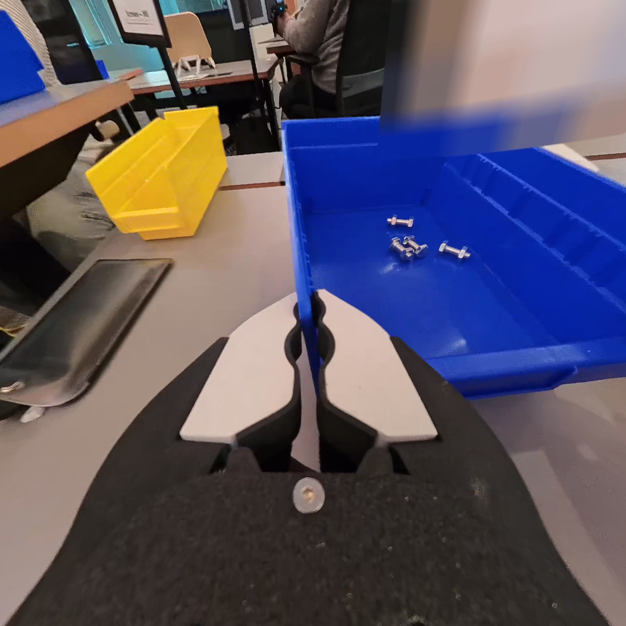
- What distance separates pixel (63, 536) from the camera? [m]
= 0.174
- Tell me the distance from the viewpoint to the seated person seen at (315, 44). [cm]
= 133.3
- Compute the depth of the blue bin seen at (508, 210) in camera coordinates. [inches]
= 9.5
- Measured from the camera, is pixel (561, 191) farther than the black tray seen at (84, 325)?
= no
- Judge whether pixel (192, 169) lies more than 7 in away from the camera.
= yes
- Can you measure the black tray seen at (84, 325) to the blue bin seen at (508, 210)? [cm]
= 44.5
